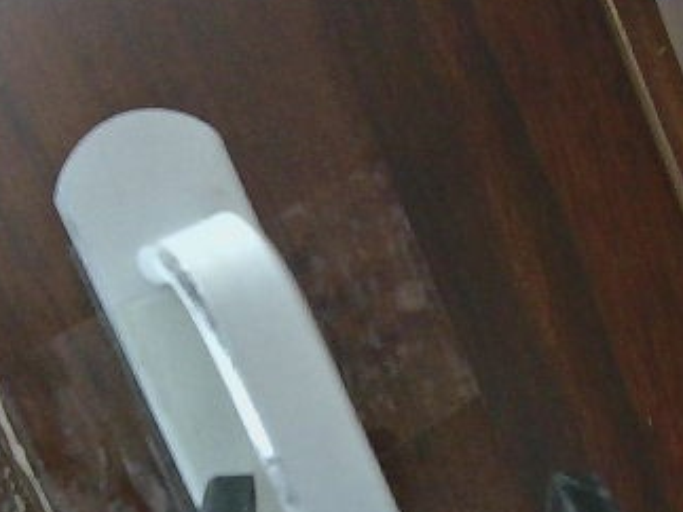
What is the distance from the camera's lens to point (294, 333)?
171mm

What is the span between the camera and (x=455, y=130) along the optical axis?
0.246 meters

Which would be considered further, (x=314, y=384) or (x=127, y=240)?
(x=127, y=240)

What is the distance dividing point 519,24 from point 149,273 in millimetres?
121

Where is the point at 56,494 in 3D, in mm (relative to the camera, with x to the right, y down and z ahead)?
(-59, 49, 203)

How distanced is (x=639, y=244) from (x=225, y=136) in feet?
0.382

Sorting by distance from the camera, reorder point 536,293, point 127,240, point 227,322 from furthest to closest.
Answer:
point 536,293, point 127,240, point 227,322

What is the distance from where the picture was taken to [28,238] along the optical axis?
20.0 centimetres

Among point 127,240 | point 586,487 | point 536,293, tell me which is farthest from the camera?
point 536,293

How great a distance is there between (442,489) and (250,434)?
0.070 m

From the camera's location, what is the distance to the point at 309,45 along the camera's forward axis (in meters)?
0.220

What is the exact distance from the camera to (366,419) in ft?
0.726

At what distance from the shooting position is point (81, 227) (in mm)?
194

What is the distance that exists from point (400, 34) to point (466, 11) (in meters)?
0.019

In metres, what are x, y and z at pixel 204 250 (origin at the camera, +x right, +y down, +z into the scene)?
(-0.024, -0.001, 0.173)

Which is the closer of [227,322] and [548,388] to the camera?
[227,322]

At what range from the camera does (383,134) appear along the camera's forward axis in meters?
0.239

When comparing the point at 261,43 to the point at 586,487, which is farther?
the point at 261,43

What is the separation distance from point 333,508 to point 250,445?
0.019m

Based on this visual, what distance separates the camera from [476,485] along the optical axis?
23.3 cm

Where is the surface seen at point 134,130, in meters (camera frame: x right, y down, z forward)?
(-0.042, -0.025, 0.198)

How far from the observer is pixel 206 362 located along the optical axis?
7.24 inches
